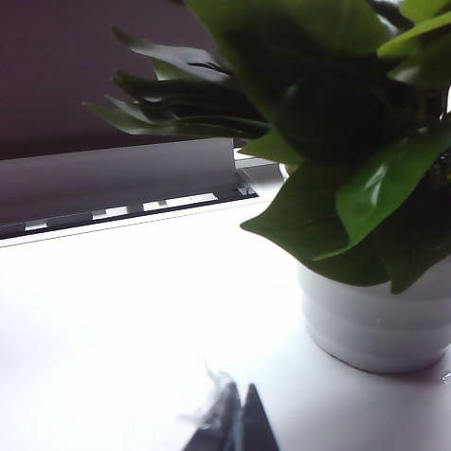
the pot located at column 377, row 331 distance along gripper axis (centimeters) ... 14.6
